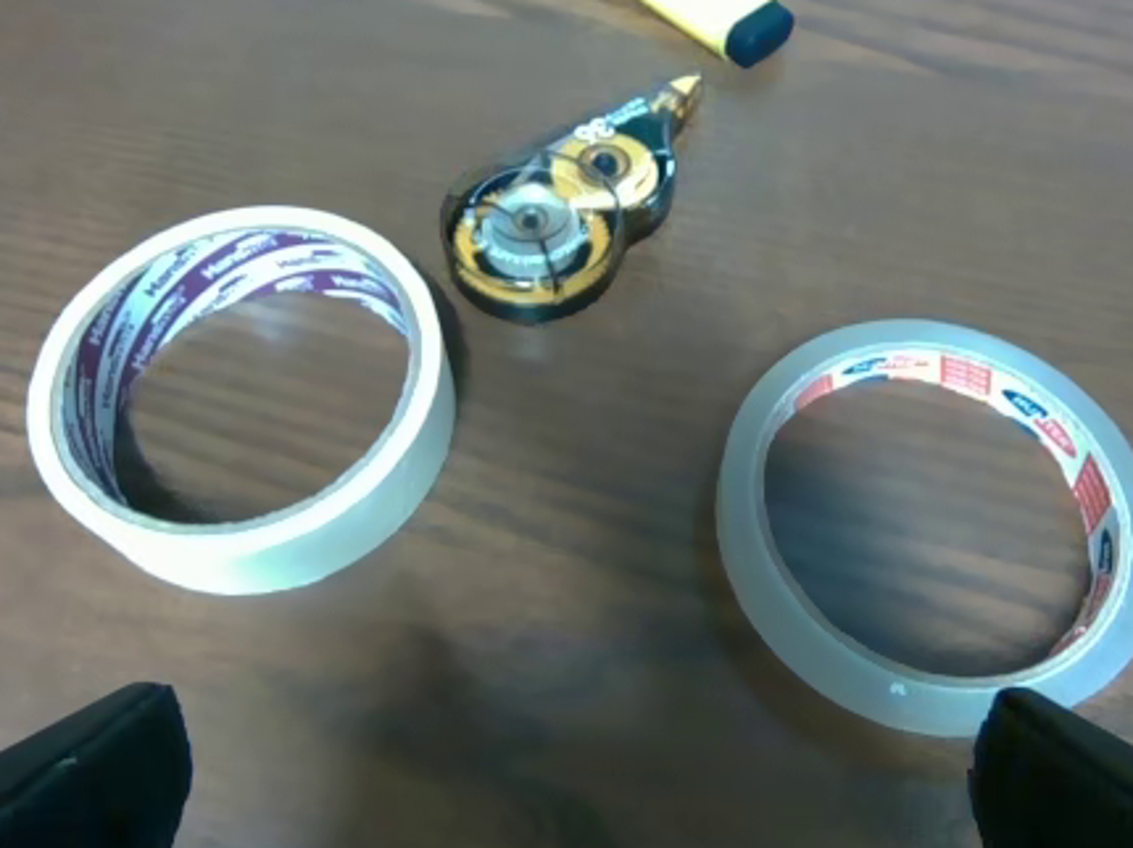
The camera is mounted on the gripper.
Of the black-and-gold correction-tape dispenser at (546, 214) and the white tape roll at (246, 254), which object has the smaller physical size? black-and-gold correction-tape dispenser
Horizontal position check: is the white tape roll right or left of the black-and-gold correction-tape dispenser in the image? left
